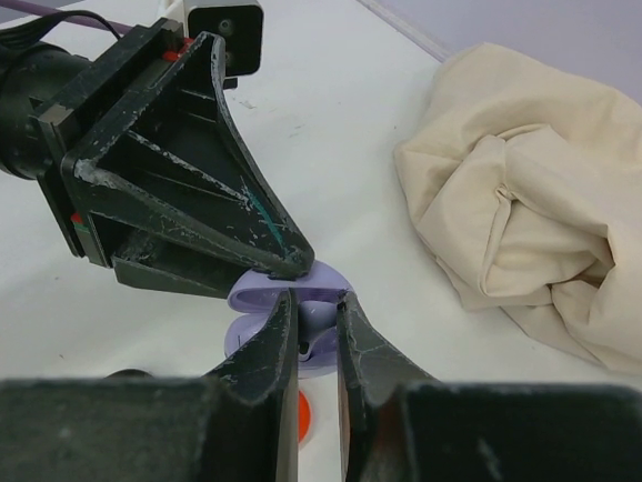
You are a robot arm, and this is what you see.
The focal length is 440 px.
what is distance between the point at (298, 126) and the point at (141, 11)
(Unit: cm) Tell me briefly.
Measured point to point, the point at (298, 126) and the point at (141, 11) are 27 centimetres apart.
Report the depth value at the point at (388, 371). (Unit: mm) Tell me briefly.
Relative to the camera, the point at (388, 371) sits at a depth of 80 millimetres.
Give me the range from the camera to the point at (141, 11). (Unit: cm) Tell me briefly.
The distance between the lens and the point at (141, 11) is 56 centimetres.
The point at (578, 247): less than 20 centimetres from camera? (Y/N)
N
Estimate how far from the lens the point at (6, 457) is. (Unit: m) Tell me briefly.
The camera sees the point at (6, 457) at a depth of 0.03 metres.
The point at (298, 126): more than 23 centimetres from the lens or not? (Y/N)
Y
